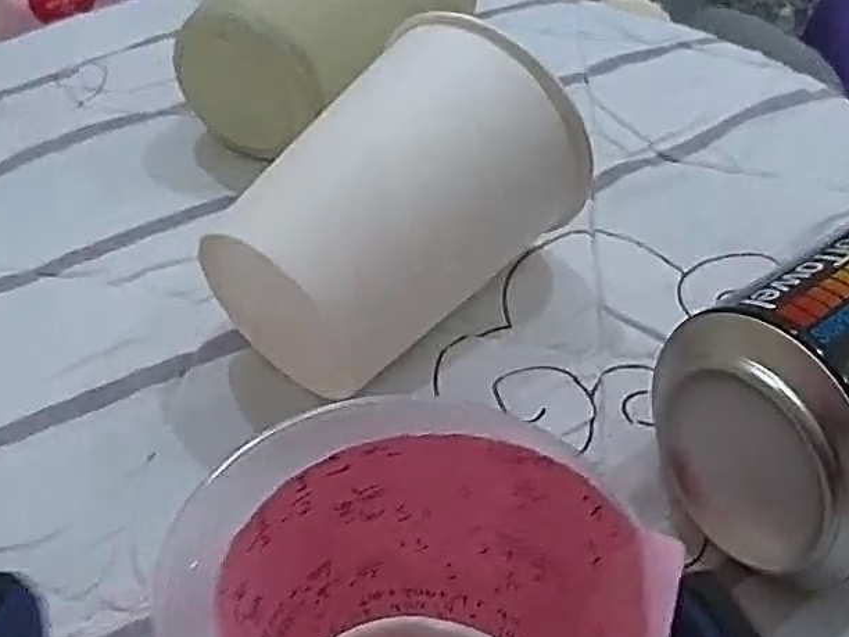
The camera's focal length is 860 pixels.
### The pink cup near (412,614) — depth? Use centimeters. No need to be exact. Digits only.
17

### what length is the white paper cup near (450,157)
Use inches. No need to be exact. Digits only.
4

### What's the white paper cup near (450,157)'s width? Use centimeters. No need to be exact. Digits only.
6

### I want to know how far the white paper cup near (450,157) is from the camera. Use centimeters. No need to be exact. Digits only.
20

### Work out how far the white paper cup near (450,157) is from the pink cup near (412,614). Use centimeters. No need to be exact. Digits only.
10

